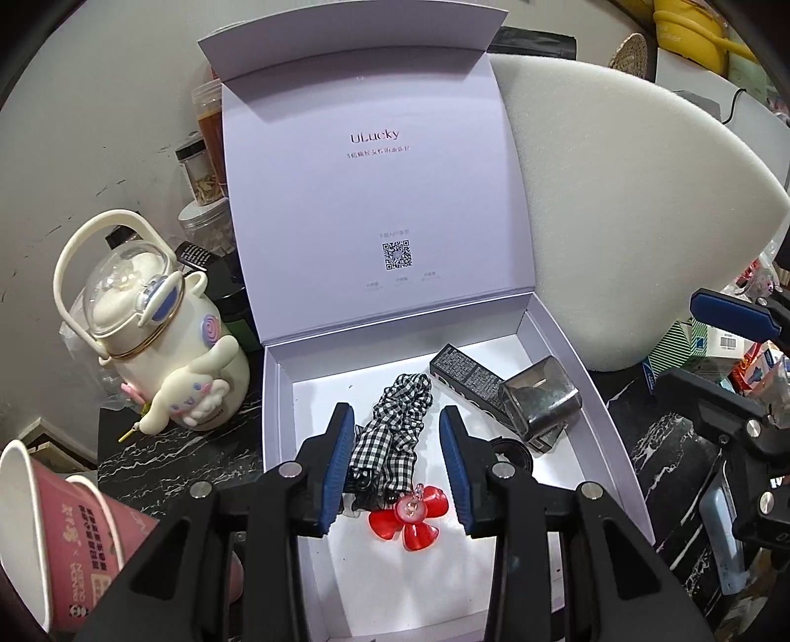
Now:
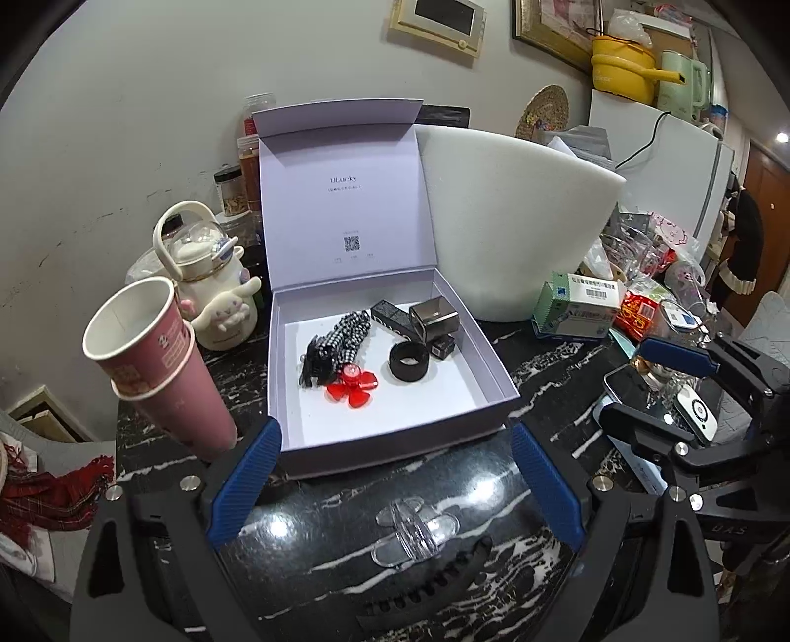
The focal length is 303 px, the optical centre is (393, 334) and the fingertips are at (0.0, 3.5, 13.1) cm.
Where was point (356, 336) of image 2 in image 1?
[412, 426]
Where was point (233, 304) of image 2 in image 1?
[195, 389]
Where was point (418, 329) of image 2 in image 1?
[513, 415]
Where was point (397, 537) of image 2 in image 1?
out of view
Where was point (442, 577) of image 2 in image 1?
out of view
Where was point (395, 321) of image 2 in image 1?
[473, 390]
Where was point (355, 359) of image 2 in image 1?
[413, 474]
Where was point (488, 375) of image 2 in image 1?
[609, 483]
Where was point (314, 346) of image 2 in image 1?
[346, 467]
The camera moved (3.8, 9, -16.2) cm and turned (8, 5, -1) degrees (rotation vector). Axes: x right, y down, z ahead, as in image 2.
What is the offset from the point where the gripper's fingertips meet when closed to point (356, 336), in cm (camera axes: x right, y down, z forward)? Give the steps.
In image 1: (412, 426)
Lens distortion: small
Without the rotation = (412, 426) rotated by (-8, -5, 1) degrees = (384, 475)
Disparity in y = 475 − 336 = 139 px
Pixels from centre = 475 − 334 = 141 px
Depth = (focal length × move down − pixels from centre × move ahead) / disparity = (303 × 9 − 141 × (-16.2)) / 139 = (2727 − (-2284.2)) / 139 = 5011.2 / 139 = 36.1 cm
Right of the camera = (x − centre x) × depth / focal length = (356 − 393) × 36.1 / 303 = -4.4 cm
Down from the camera = (y − centre y) × depth / focal length = (336 − 334) × 36.1 / 303 = 0.2 cm
From the fingertips = (right, down, depth) − fingertips = (-4.4, 0.2, 36.1) − (0.0, 3.5, 13.1) = (-4.4, -3.3, 23.0) cm
Between the fingers? no
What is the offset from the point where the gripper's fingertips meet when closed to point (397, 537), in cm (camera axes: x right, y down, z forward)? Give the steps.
In image 1: out of view, so can't triangulate
Depth by eye ≈ 21.5 cm
Right of the camera ≈ 0.4 cm
Down from the camera ≈ 17.1 cm
From the fingertips = (right, down, depth) − fingertips = (0.4, 17.1, 21.5) − (0.0, 3.5, 13.1) = (0.4, 13.6, 8.4) cm
Between the fingers? no
